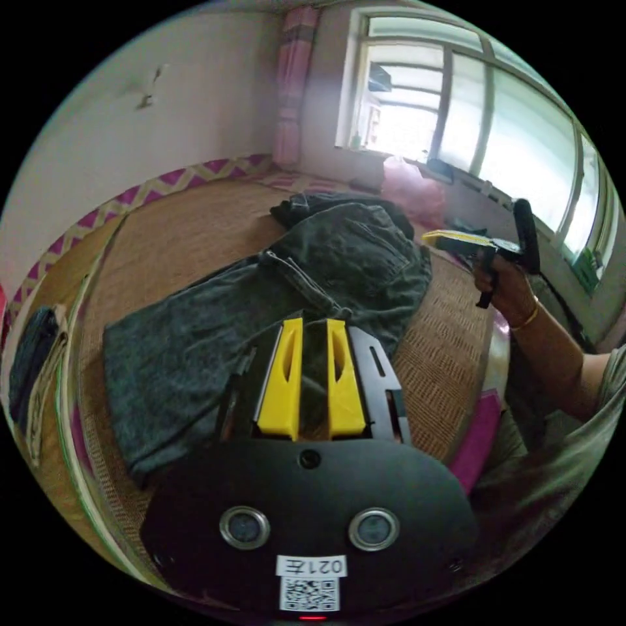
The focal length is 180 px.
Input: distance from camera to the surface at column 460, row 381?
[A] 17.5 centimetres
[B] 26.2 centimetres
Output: B
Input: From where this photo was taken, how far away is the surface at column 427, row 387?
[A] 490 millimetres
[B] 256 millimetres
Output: B
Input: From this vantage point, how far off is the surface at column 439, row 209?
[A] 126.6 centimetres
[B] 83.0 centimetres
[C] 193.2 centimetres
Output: B
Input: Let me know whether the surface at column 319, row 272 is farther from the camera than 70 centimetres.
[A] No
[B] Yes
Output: A
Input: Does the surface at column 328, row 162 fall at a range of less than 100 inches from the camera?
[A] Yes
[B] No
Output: A
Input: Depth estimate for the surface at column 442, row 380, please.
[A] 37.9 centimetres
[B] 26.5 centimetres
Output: B
